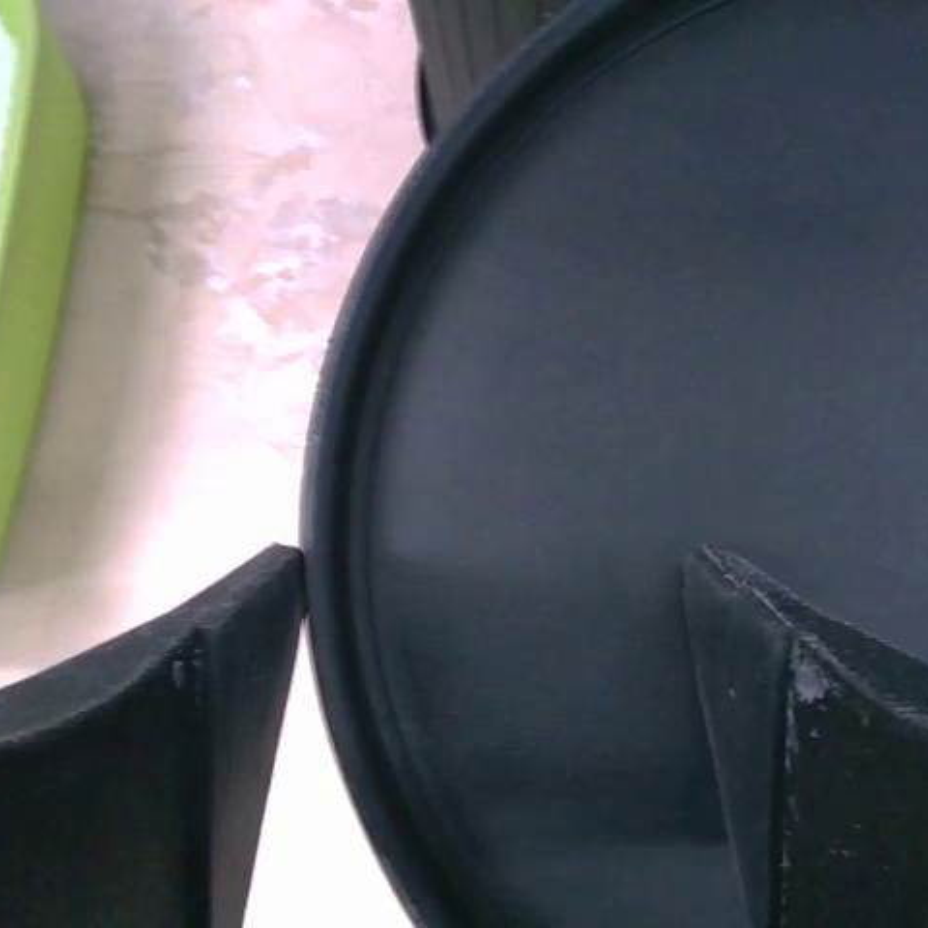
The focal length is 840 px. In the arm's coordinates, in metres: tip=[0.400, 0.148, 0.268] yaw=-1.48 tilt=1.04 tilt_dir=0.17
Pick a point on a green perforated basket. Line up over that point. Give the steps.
Green perforated basket: at (18, 290)
Spot straight below the gripper: (496, 564)
Error right in the image ≈ -0.245 m
Error up in the image ≈ 0.132 m
Image right, in the arm's axes = (cos(yaw), sin(yaw)) = (cos(-1.48), sin(-1.48)) = (0.091, -0.996)
Image up, in the arm's axes = (-sin(yaw), cos(yaw)) = (0.996, 0.091)
Move = error right × image right + error up × image up = -0.245 × (0.091, -0.996) + 0.132 × (0.996, 0.091) = (0.109, 0.256) m
New position = tip + move = (0.400, 0.148) + (0.109, 0.256) = (0.509, 0.404) m
Distance to move = √(0.109² + 0.256²) = 0.278 m
Lined up to begin with (within 0.02 m)? 0.278 ≥ 0.02, so no
